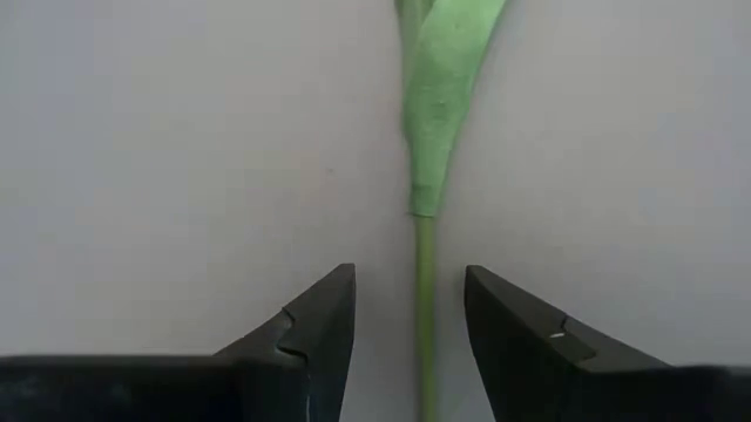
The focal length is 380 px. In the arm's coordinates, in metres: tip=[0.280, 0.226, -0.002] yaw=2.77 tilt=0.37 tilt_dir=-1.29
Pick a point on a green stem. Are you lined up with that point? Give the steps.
Green stem: at (424, 222)
Going straight down, the gripper lands at: (415, 275)
Offset right in the picture: about 0.002 m
Offset up in the picture: about 0.016 m
Picture right, in the arm's axes = (cos(yaw), sin(yaw)) = (cos(2.77), sin(2.77)) = (-0.932, 0.363)
Picture up, in the arm's axes = (-sin(yaw), cos(yaw)) = (-0.363, -0.932)
Move = offset right * picture right + offset up * picture up = 0.002 * (-0.932, 0.363) + 0.016 * (-0.363, -0.932) = (-0.008, -0.014) m
New position = tip + move = (0.280, 0.226) + (-0.008, -0.014) = (0.272, 0.212) m
Distance to move = sqrt((-0.008)^2 + (-0.014)^2) = 0.016 m
Lined up (within 0.02 m)? 0.016 < 0.02, so yes
